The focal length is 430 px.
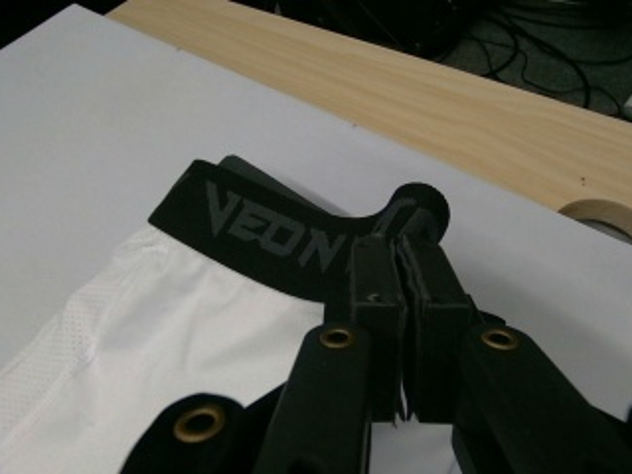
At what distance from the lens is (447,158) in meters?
0.261

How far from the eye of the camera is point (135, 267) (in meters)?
0.240

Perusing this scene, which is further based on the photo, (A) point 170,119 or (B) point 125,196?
(A) point 170,119

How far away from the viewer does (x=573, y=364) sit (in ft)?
0.513

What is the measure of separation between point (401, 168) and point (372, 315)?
172 mm

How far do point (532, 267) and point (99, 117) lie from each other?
324 mm

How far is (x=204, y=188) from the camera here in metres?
0.187

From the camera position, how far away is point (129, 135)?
318mm

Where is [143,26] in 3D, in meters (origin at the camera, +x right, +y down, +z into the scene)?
(-0.182, -0.223, 0.467)

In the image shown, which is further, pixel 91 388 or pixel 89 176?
pixel 89 176

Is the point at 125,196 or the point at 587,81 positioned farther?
the point at 587,81

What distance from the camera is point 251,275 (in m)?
0.174

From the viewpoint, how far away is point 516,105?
0.888 feet

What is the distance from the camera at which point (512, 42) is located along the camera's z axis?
1303 millimetres

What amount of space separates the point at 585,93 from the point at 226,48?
110.1 centimetres

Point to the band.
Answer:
[267,232]

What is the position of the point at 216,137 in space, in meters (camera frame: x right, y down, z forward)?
(-0.066, -0.067, 0.293)
